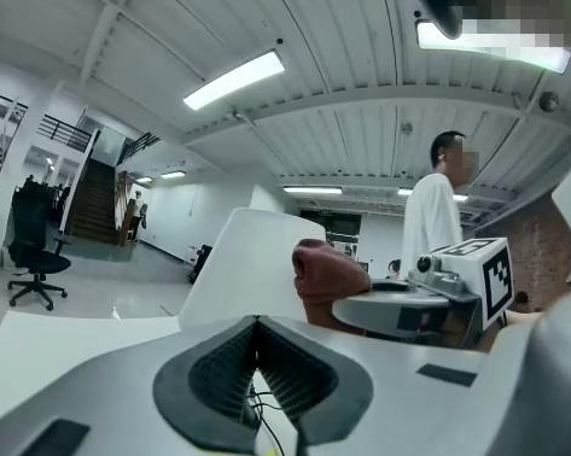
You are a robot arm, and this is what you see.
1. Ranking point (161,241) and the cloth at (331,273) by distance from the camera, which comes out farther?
Point (161,241).
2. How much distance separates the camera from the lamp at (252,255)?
0.20 m.
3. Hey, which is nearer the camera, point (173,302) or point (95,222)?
Point (173,302).
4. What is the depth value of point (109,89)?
1.51 m.
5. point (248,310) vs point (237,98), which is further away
Point (237,98).
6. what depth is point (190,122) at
2.51 m.
